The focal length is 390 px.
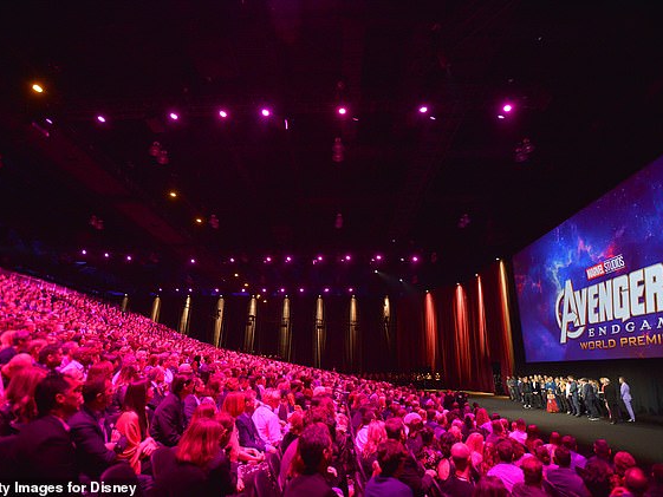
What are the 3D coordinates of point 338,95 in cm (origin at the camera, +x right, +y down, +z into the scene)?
(14, -312, 788)

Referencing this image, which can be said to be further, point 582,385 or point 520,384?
point 520,384

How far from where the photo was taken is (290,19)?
6675 mm

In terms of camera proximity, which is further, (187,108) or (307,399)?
(187,108)

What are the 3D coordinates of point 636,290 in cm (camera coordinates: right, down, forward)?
(643, 90, 822)

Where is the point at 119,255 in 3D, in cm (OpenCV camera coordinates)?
(-1107, 37, 2020)

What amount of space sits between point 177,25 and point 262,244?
41.0 feet

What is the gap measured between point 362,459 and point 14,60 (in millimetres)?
9643

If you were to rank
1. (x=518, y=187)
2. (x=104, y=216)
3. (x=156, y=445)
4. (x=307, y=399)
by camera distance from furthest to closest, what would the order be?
(x=104, y=216), (x=518, y=187), (x=307, y=399), (x=156, y=445)

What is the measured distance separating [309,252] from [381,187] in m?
6.57

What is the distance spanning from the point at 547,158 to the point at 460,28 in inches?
222

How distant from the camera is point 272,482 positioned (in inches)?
117

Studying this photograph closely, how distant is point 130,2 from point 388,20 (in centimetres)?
445

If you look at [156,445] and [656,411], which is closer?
[156,445]

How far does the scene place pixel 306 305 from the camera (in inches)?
1094

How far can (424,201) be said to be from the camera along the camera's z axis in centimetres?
1343

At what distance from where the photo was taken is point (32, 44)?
24.5 feet

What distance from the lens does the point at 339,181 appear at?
12596 millimetres

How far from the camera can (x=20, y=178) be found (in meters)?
14.2

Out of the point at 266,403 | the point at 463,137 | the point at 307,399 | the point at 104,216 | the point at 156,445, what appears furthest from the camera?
the point at 104,216

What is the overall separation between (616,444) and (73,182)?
1629 centimetres

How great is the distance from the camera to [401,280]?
24832 millimetres

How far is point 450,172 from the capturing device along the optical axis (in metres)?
11.9
